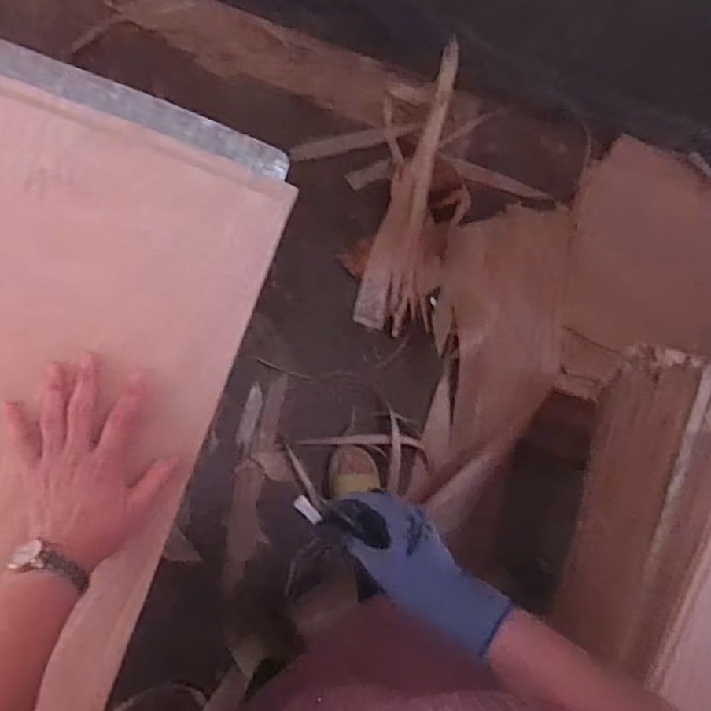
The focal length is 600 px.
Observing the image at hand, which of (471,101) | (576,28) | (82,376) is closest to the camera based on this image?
(82,376)

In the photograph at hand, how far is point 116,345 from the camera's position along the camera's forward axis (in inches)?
21.10

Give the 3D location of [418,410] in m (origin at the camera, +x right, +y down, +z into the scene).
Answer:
(0.135, 0.119, 1.281)

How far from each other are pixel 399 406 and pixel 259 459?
0.32 metres

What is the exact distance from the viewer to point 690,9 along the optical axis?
104.1cm

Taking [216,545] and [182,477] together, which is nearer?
[182,477]

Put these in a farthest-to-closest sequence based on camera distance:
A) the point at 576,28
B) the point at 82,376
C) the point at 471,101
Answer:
the point at 471,101
the point at 576,28
the point at 82,376

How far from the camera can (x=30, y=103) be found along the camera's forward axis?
0.53m

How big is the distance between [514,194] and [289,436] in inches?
27.79

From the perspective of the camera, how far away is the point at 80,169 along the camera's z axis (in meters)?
0.54

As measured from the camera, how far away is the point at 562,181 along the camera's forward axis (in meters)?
1.32

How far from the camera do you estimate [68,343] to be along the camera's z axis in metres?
0.53

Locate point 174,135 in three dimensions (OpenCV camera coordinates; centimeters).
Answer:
(-16.4, -20.0, 54.1)

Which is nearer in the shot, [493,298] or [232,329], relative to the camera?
[232,329]

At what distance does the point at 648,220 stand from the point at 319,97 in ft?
2.53

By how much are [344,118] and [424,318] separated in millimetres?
474

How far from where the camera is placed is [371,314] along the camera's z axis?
1.28 meters

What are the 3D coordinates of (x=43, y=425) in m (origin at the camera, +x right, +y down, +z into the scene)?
(-0.268, 0.060, 0.512)

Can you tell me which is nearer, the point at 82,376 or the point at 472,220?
the point at 82,376

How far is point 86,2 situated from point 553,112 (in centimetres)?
105.3

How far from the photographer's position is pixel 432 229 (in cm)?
127.3

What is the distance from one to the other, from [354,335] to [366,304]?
7.2 centimetres

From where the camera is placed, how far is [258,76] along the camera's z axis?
1.32 metres
